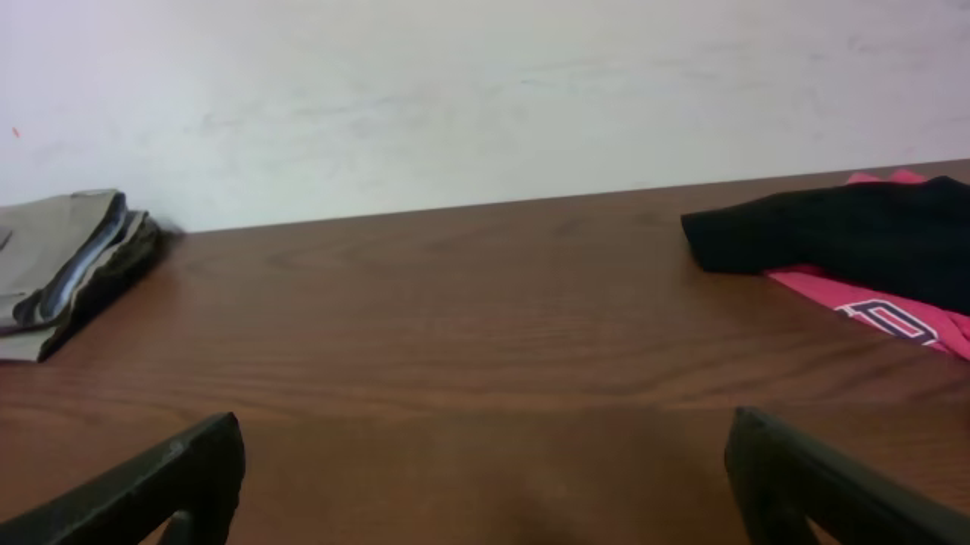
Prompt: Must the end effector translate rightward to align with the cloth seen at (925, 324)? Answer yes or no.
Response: Yes

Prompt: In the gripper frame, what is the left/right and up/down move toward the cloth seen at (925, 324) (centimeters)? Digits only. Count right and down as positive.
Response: 28.8, 9.3

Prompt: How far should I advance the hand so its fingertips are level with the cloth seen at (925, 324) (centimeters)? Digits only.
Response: 20.4

